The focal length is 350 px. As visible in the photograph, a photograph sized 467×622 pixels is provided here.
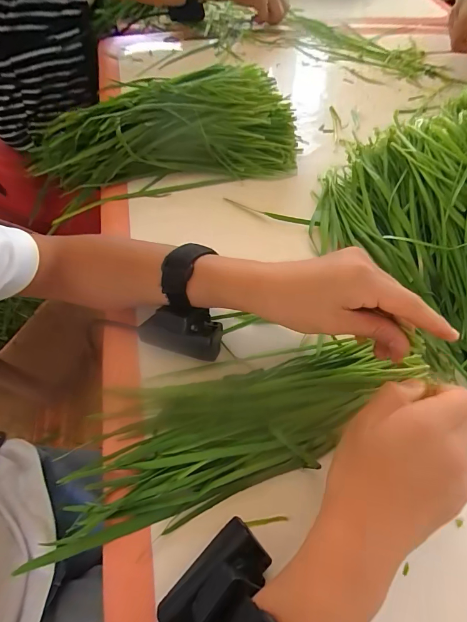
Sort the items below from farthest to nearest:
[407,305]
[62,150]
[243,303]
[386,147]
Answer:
1. [62,150]
2. [386,147]
3. [243,303]
4. [407,305]

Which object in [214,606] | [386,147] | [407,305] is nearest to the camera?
[214,606]

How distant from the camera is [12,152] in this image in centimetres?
88.2

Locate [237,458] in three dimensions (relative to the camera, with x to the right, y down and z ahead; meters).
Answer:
(0.003, 0.109, 0.254)

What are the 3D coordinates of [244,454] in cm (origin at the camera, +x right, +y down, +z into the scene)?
(0.8, 10.7, 25.5)

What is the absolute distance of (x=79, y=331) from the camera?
853mm

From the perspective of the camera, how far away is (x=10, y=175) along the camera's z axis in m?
0.92

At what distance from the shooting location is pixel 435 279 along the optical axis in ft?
1.13

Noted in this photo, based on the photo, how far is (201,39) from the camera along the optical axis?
2.169ft

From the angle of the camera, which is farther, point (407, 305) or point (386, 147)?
point (386, 147)

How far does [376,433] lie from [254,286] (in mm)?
129

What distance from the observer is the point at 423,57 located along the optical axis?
2.196 ft

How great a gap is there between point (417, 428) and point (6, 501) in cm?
37.2

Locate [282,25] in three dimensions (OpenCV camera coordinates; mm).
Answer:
(100, -573, 708)

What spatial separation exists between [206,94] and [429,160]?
0.27 m

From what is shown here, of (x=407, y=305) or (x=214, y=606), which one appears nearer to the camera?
(x=214, y=606)

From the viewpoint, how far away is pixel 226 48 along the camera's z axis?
650mm

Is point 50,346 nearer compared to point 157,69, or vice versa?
point 157,69

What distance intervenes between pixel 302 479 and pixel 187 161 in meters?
0.39

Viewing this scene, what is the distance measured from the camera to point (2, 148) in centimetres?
88.0

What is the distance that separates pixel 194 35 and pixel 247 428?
0.74 meters

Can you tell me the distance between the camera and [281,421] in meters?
0.27

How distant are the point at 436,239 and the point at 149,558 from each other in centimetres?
36.7
